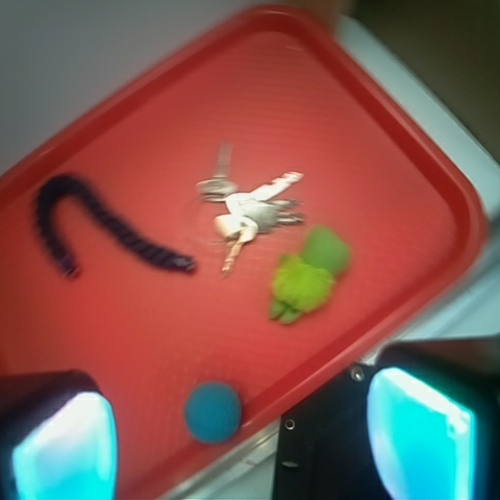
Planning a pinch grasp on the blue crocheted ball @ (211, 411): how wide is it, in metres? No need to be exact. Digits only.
0.04
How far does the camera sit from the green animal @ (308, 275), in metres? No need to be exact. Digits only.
0.25
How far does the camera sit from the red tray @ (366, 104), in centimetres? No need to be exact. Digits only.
29
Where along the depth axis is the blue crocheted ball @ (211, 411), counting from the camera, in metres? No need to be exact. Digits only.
0.23
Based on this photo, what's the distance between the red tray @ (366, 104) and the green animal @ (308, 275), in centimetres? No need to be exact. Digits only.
16
